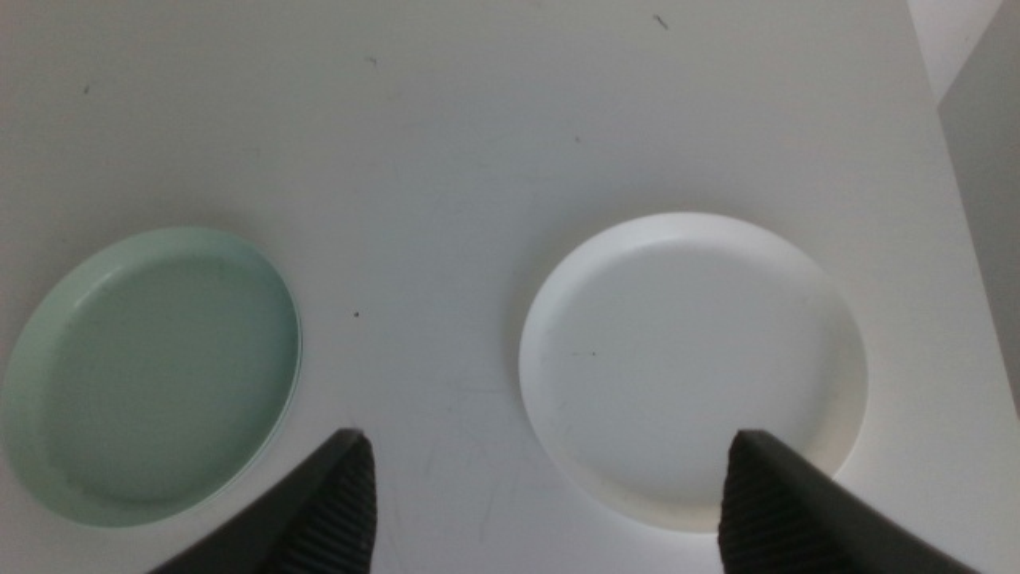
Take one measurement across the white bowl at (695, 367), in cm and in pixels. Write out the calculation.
Physical span ~ 18.8 cm
Edge pixels: (539, 439), (838, 295)
Span in the image = sqrt((838 - 539)**2 + (439 - 295)**2) = 332 px
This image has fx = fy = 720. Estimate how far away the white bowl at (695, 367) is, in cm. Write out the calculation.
Distance from the camera = focal length * physical span / span in the image = 720 * 18.8 / 332 = 40.8 cm
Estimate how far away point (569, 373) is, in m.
0.423
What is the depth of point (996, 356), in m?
0.395
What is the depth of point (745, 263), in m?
0.435
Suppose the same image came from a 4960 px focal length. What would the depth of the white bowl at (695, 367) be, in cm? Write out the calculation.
Distance from the camera = focal length * physical span / span in the image = 4960 * 18.8 / 332 = 280.9 cm
